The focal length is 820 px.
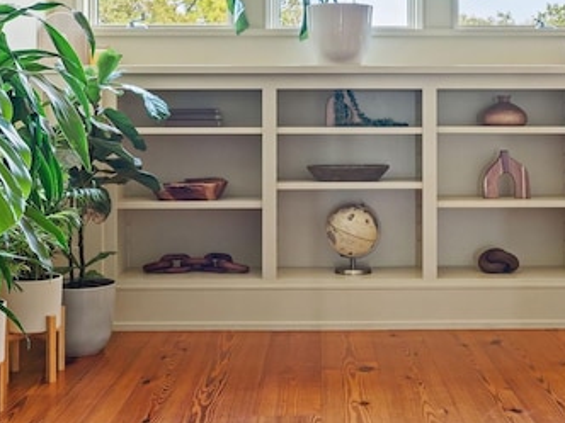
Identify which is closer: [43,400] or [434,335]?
[43,400]

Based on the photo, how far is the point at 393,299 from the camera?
3456mm

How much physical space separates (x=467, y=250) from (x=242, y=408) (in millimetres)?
1670

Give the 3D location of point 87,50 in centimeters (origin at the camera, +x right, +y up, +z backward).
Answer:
(-83, 69, -355)

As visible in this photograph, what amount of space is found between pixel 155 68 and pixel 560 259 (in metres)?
2.00

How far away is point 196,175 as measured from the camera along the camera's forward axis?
3838 mm

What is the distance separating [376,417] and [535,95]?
1972 millimetres

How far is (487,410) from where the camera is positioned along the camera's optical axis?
7.91ft

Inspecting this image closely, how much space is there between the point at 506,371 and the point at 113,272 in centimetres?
165

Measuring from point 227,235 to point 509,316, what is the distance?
1.31m

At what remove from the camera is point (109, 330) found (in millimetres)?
3165

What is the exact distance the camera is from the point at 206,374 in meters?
2.84

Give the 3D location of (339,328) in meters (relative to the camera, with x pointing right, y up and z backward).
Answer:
(0.24, -0.49, -3.46)

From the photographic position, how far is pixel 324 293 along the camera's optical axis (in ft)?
11.4

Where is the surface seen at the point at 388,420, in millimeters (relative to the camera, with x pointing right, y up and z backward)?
(300, -584, -2339)

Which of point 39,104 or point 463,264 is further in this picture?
point 463,264

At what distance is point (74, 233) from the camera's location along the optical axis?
133 inches

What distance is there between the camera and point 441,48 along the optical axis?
3.77 metres

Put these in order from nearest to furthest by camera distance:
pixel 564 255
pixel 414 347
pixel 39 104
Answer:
pixel 39 104, pixel 414 347, pixel 564 255

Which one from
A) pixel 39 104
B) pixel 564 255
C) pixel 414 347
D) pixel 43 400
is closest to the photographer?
pixel 39 104

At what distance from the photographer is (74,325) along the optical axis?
3.04m

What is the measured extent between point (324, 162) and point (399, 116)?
0.41 metres
